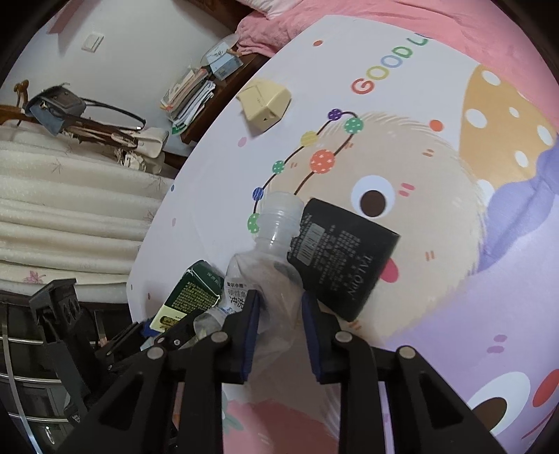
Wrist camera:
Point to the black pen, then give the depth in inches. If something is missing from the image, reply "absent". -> absent
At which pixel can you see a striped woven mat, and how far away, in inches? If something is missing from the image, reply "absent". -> absent
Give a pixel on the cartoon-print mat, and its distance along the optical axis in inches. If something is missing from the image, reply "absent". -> (436, 209), 4.1 inches
